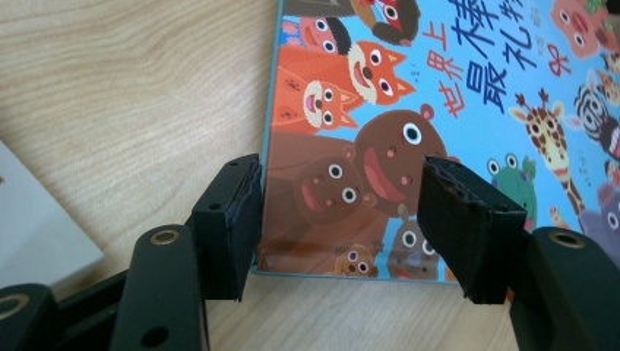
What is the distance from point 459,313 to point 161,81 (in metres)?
0.16

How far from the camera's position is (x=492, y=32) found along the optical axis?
0.18 m

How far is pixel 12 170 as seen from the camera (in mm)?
83

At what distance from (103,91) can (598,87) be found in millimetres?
280

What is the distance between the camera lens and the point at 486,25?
0.573ft

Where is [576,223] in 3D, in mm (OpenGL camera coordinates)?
(139, -25, -163)

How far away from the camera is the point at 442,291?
14.5 cm

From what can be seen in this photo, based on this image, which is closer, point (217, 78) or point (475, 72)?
point (217, 78)

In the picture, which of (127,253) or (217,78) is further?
(217,78)

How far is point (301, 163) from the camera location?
0.354 feet

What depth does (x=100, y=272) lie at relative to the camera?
98 mm

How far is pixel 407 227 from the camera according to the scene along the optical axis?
11.7cm

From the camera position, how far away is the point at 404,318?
13.5 cm

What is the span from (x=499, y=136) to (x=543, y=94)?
0.05m

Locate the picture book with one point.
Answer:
[470, 88]

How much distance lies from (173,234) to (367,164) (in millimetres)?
72

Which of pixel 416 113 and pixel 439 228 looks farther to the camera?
pixel 416 113

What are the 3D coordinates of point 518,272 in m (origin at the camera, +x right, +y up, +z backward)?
(0.044, -0.021, -0.067)
